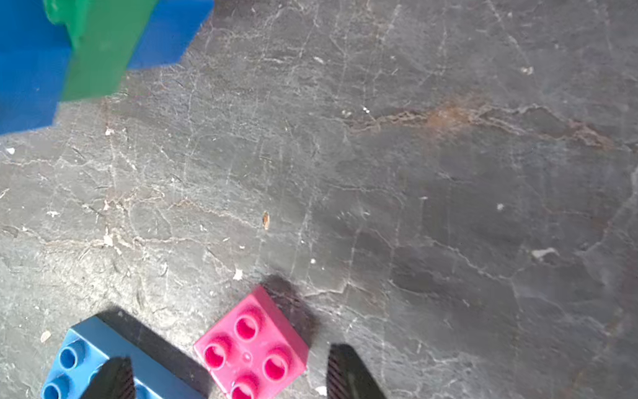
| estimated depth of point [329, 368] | 10 centimetres |
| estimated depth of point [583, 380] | 18 centimetres |
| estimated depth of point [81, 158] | 18 centimetres |
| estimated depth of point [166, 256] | 18 centimetres |
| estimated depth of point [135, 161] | 18 centimetres |
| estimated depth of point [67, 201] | 18 centimetres |
